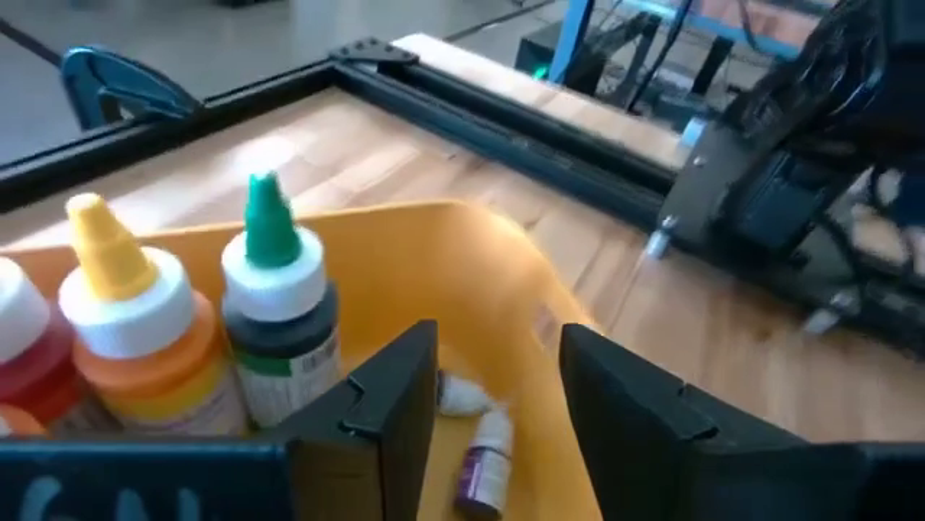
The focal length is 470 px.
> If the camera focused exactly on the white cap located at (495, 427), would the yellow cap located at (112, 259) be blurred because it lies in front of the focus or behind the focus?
in front of the focus
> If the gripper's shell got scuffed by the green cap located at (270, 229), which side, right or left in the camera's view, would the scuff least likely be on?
right
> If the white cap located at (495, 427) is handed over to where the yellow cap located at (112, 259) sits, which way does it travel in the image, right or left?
left
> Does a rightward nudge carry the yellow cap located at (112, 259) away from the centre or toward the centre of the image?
toward the centre
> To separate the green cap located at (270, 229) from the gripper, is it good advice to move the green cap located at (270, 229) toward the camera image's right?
no
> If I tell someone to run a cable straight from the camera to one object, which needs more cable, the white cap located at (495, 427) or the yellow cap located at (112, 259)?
the white cap
